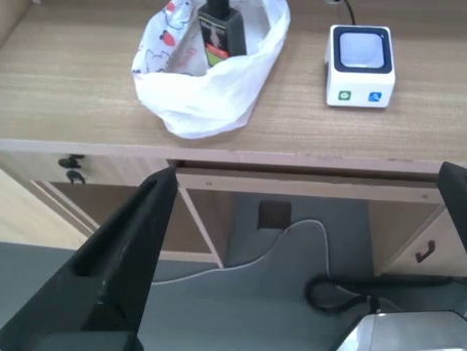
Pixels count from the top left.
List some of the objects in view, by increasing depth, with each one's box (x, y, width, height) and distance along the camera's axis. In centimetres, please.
1. white plastic bag: [132, 0, 158, 139], 41.7 cm
2. black bottle: [199, 0, 48, 67], 47.9 cm
3. white square device: [325, 25, 70, 83], 49.3 cm

